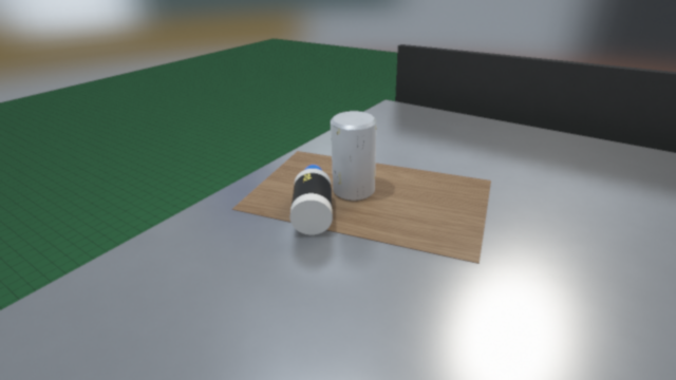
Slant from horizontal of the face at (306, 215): 90°
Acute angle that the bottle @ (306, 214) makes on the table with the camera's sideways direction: 88°
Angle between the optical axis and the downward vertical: 60°
